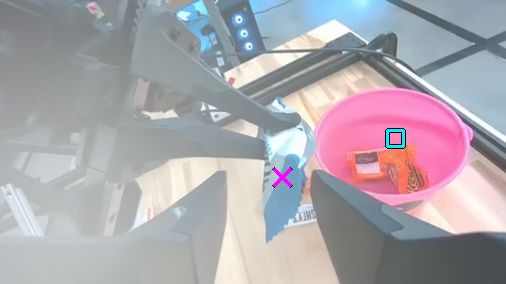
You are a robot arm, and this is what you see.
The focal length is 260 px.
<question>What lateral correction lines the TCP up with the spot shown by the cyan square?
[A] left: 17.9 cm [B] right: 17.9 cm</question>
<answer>B</answer>
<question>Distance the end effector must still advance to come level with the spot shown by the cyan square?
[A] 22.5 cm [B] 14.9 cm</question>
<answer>A</answer>
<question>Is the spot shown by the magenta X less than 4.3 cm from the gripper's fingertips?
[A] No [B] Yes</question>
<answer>B</answer>
